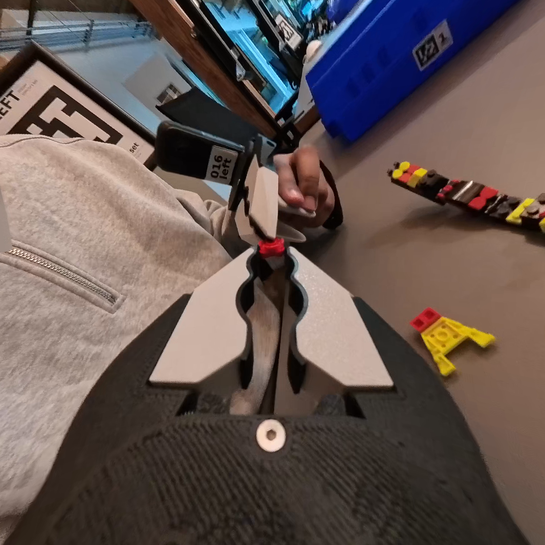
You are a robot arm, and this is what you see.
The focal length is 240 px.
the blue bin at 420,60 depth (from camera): 30.9 centimeters
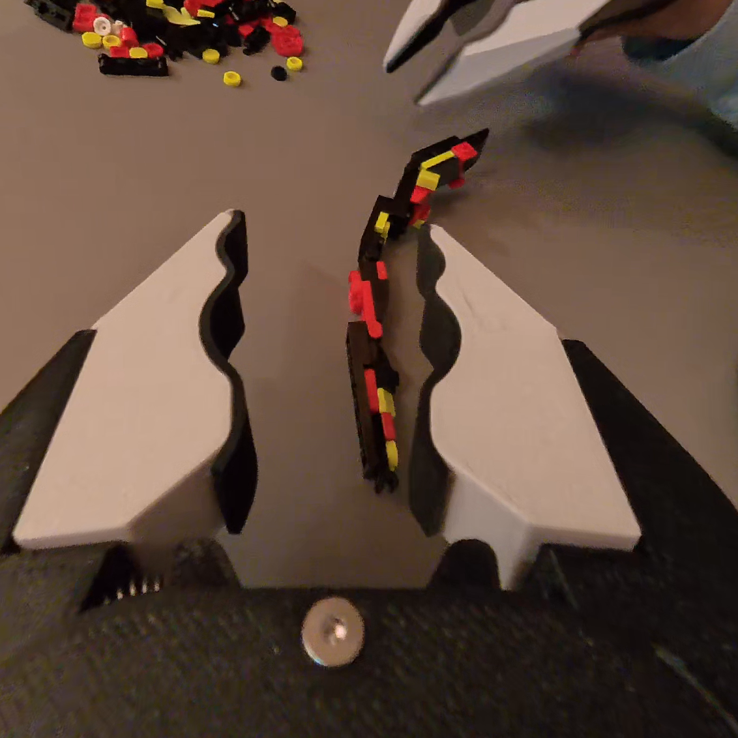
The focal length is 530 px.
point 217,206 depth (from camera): 19.9 centimeters
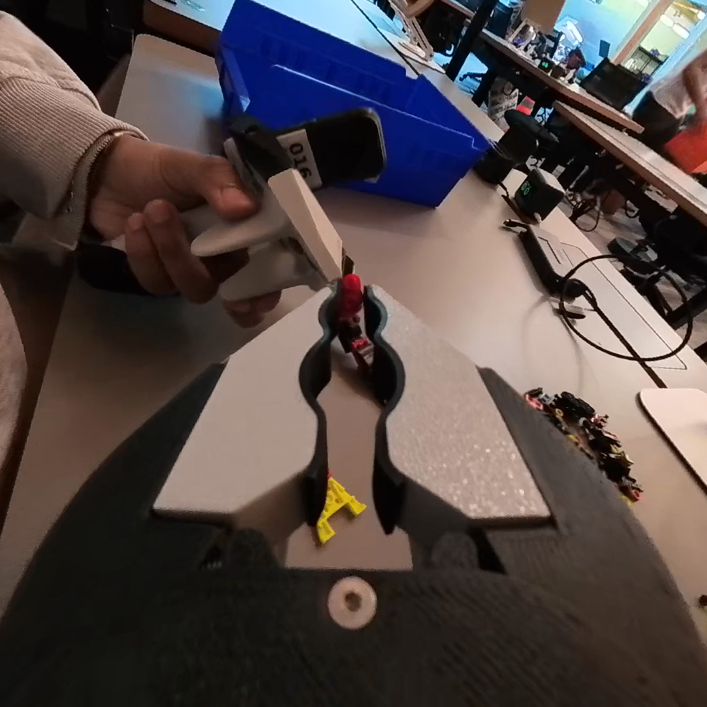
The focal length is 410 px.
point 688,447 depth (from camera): 41.1 centimeters
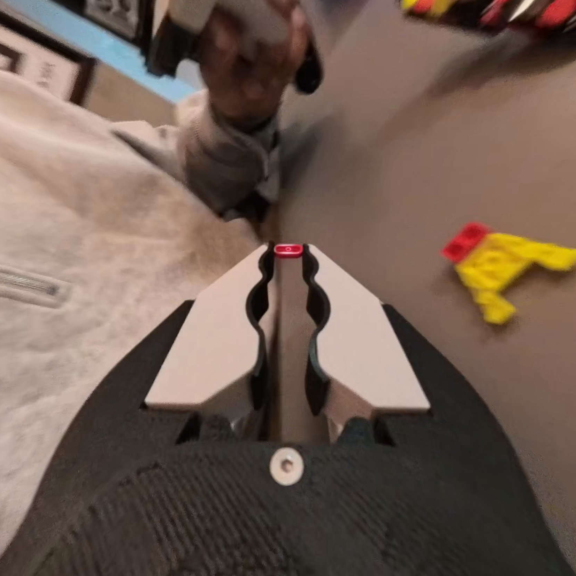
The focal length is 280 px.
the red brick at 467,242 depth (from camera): 10.6 centimeters
